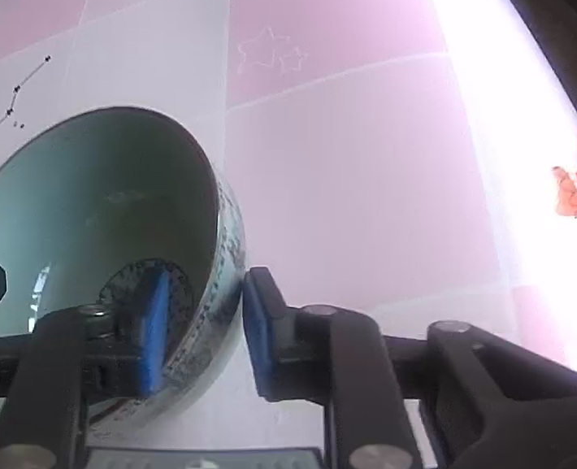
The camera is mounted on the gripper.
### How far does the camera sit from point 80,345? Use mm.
~84 mm.

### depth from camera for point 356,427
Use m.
~0.069 m.

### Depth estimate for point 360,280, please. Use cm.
~20.3 cm.

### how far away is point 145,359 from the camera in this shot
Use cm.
~9.6 cm.

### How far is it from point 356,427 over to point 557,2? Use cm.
~81.9 cm.

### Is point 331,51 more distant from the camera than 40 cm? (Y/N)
N.

